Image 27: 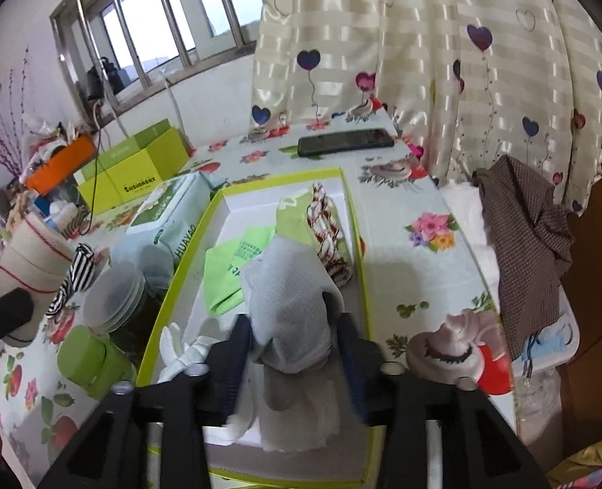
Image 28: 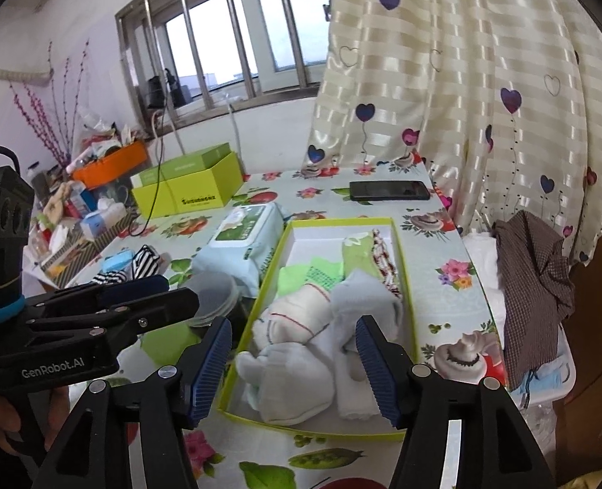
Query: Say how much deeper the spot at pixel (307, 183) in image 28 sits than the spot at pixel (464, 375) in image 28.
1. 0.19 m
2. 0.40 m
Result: 2
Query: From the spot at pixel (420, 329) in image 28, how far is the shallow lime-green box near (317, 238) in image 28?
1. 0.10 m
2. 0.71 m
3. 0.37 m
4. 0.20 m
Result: 4
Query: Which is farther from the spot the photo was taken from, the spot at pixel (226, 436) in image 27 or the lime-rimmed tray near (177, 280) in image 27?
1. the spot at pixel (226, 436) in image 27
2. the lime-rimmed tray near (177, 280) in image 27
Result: 2
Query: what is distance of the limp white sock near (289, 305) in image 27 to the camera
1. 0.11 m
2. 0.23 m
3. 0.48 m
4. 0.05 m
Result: 1
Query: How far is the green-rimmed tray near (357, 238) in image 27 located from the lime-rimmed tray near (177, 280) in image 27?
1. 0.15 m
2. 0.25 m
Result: 1
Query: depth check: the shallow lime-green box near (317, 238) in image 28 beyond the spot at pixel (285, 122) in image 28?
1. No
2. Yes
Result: 1
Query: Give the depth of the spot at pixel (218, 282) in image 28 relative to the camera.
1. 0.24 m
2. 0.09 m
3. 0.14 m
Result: 1
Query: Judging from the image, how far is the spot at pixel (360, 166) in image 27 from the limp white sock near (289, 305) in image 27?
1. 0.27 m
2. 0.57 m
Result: 1
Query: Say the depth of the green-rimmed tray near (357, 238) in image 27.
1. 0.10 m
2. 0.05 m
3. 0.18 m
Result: 3
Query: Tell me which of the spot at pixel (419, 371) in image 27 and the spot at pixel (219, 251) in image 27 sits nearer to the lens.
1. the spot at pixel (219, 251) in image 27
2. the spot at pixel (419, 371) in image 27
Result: 2
